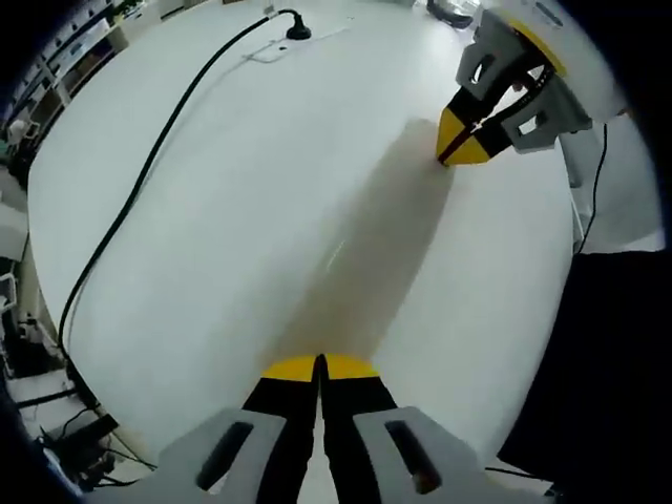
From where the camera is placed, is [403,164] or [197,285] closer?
[197,285]

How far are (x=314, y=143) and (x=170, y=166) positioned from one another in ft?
0.436

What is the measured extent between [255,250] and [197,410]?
14.1 cm

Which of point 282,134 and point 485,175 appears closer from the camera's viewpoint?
point 282,134

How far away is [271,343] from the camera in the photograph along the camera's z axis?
13.9cm

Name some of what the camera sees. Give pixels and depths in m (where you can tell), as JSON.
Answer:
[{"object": "white worktop", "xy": [263, 190], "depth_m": 0.157}, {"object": "black cable", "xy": [138, 184]}]

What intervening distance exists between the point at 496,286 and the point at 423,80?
10.60 inches

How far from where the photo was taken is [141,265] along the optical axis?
135mm

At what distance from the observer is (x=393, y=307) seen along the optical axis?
0.153 m

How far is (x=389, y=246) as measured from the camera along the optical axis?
0.161 metres

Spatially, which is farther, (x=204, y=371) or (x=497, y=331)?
(x=497, y=331)

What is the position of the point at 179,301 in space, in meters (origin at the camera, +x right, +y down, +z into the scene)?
(-0.112, 0.036, 0.136)

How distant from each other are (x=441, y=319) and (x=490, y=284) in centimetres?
6.9

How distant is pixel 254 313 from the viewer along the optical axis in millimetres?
142

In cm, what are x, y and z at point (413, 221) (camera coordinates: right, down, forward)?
(6.7, -2.6, 16.7)

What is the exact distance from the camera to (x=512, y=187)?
0.643 ft

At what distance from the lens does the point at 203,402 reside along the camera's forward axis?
4.86 inches

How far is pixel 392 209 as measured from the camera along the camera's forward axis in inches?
6.55
